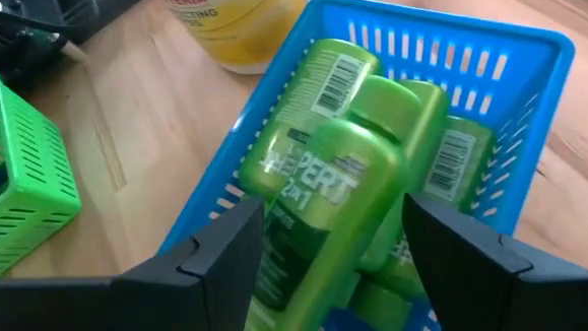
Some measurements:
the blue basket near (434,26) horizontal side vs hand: right
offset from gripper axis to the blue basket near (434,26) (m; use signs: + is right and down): (0.04, -0.05)
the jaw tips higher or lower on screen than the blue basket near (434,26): lower
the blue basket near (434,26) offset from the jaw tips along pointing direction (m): 0.05
